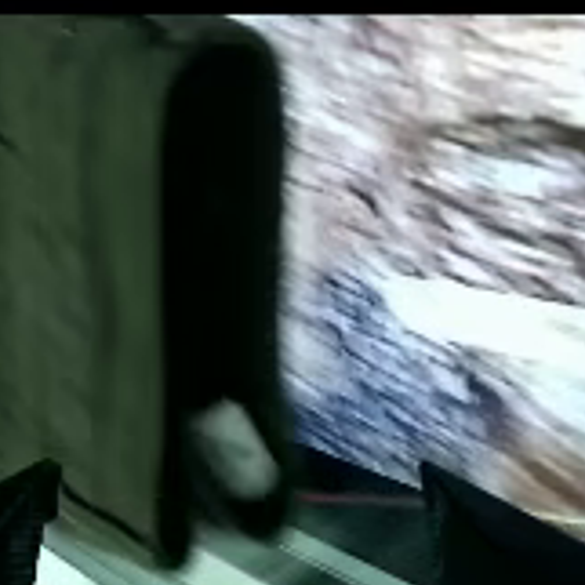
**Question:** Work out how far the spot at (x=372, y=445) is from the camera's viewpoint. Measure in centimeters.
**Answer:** Roughly 29 cm.

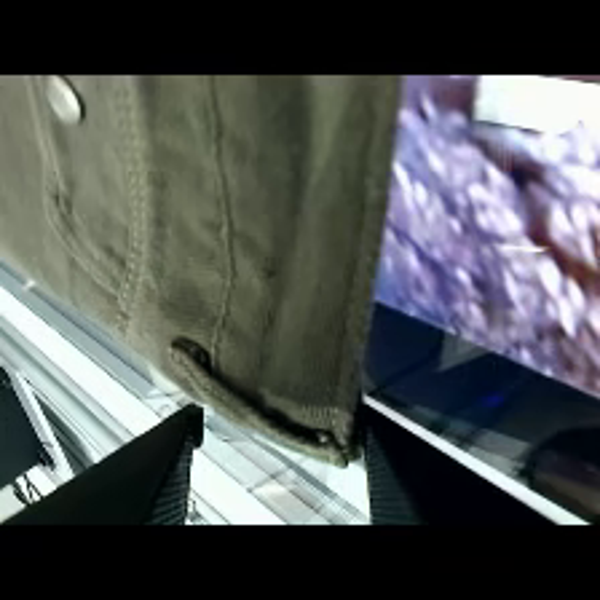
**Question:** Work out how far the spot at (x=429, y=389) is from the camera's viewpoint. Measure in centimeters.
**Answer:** Roughly 18 cm.

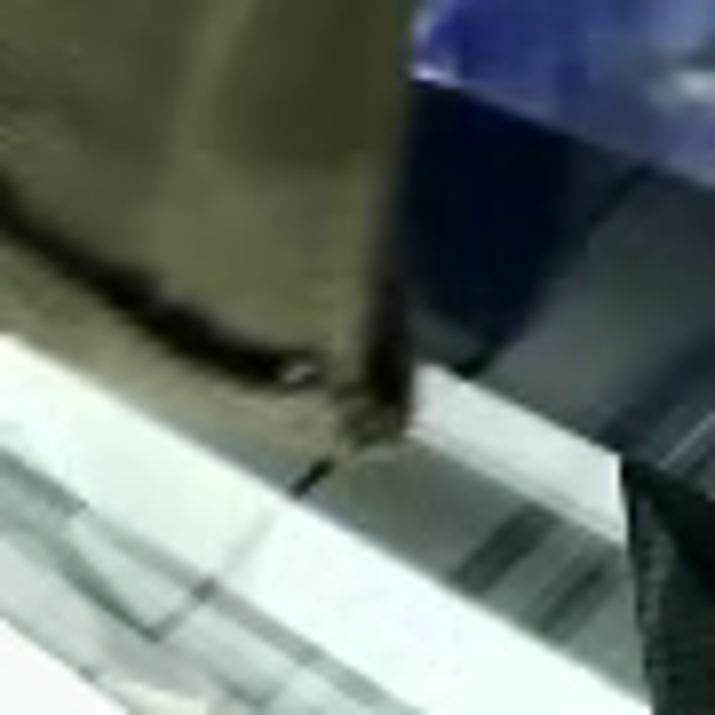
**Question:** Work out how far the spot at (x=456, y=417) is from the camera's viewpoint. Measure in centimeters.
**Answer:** Roughly 23 cm.

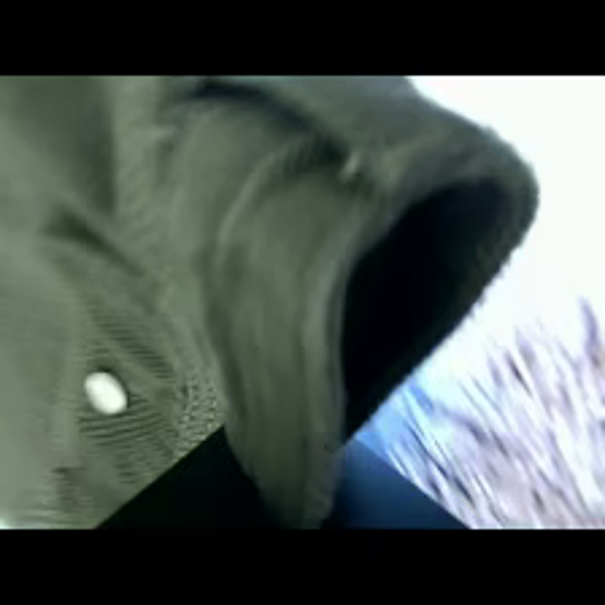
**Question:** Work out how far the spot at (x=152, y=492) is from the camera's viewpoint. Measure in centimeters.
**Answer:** Roughly 12 cm.

